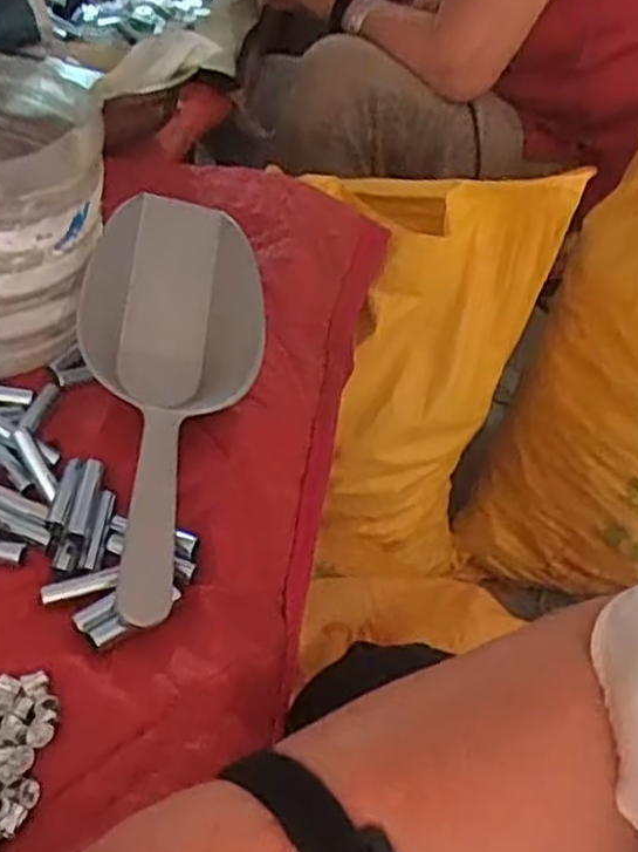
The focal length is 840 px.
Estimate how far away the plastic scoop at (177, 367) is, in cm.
47.9
